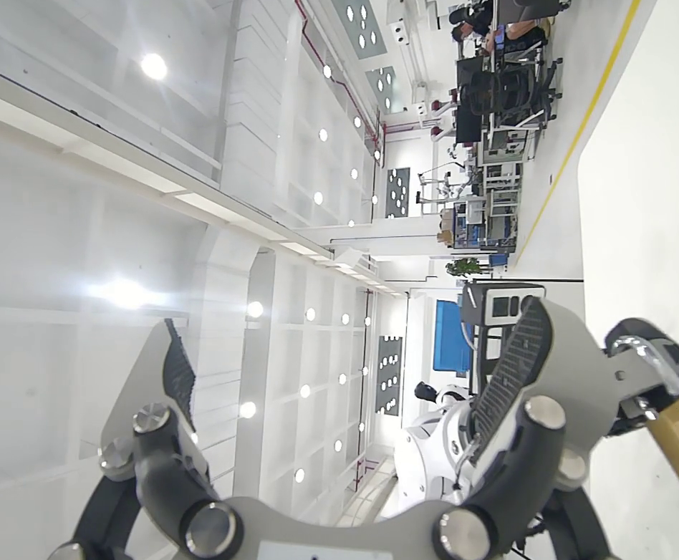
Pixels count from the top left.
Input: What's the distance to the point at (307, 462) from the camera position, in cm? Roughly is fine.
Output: 536
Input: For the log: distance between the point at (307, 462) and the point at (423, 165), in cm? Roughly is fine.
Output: 544
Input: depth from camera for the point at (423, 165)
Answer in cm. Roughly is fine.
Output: 616
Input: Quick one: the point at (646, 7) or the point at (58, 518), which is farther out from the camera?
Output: point at (58, 518)
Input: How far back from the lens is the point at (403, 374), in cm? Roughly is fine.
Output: 626
